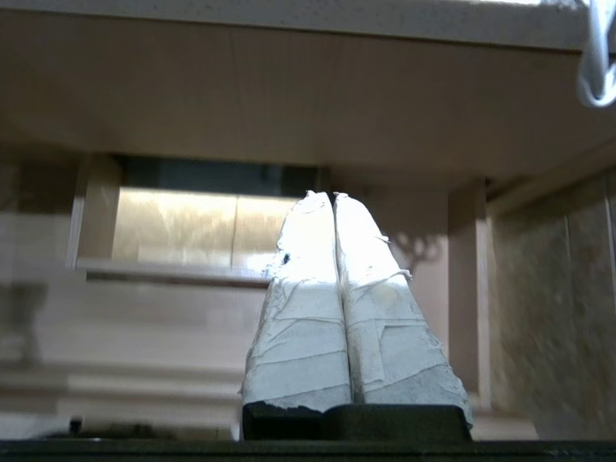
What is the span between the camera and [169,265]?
2.081ft

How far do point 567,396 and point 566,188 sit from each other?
314mm

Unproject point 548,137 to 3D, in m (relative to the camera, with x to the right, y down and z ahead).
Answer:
(0.271, -0.105, 0.471)

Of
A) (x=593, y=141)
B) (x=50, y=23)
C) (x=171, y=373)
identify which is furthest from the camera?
(x=171, y=373)

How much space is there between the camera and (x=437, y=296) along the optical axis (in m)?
0.78

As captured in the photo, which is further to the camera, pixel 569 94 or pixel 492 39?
pixel 569 94

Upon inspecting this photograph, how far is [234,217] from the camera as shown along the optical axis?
784mm

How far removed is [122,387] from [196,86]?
449mm

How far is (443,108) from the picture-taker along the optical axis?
412 mm

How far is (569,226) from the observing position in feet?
2.11

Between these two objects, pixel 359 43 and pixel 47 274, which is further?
pixel 47 274

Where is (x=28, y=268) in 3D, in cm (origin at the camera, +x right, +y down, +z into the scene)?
(-49.9, 6.7, 71.6)

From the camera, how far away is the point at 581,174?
0.59 m

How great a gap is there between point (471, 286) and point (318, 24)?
1.767ft

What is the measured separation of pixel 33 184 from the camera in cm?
73.7

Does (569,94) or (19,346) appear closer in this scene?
(569,94)

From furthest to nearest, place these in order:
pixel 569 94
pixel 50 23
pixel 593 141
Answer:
1. pixel 593 141
2. pixel 569 94
3. pixel 50 23

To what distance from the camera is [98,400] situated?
0.54 meters

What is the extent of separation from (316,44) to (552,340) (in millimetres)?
608

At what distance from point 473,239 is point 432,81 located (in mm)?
404

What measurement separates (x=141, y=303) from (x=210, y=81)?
48.4cm

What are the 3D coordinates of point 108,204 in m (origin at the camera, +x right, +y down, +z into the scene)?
(-0.362, -0.048, 0.733)

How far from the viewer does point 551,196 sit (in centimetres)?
68.2
